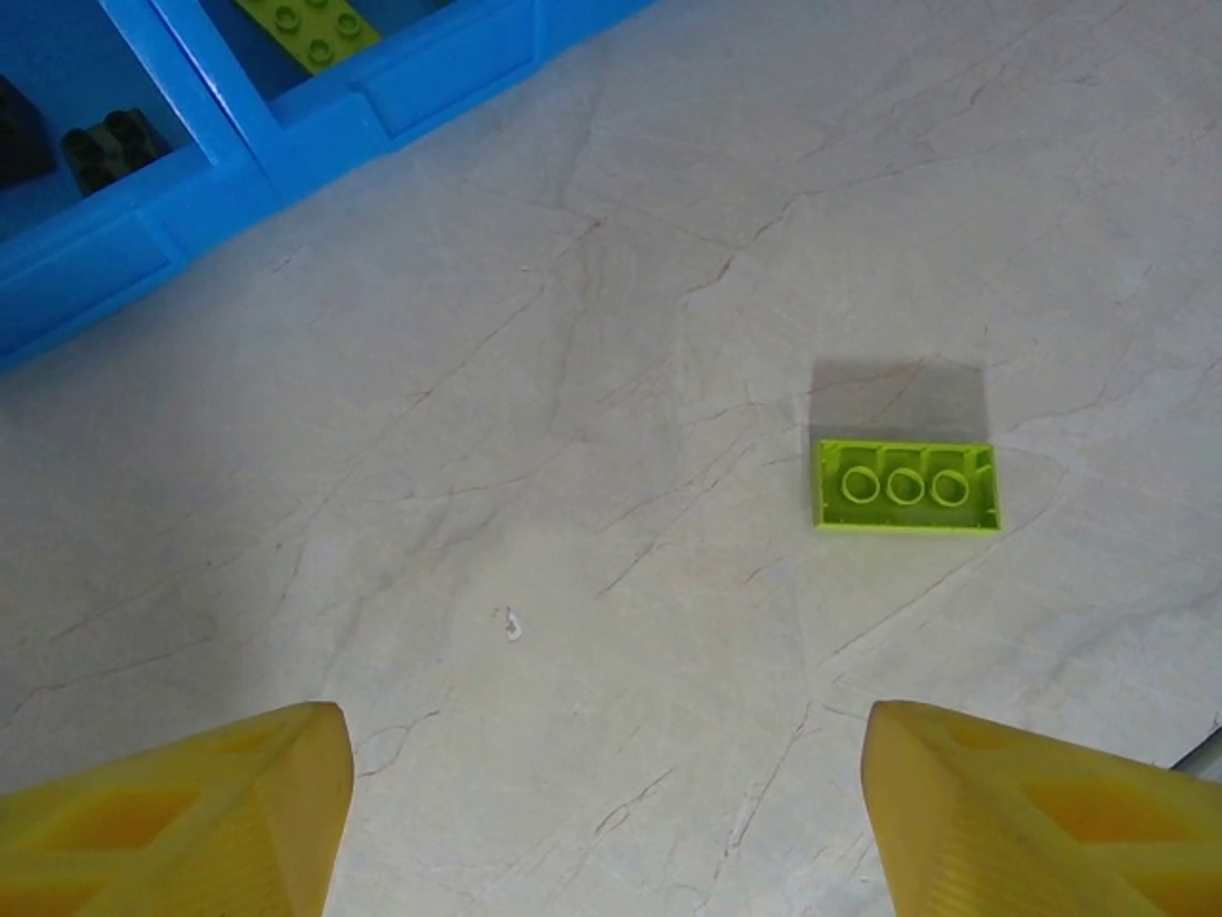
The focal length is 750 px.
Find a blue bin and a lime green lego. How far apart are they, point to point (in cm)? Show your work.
Blue bin: at (86, 58), depth ≈ 30.8 cm
Lime green lego: at (871, 486), depth ≈ 26.7 cm
Difference across the image ≈ 35.6 cm
Depth difference = 30.8 - 26.7 = 4.1 cm
Straight-line distance = sqrt(difference across the image^2 + depth difference^2) = sqrt(35.6^2 + 4.1^2) = 35.8 cm
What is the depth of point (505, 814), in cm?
24.7
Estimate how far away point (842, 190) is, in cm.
30.6
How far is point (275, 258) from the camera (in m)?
0.29
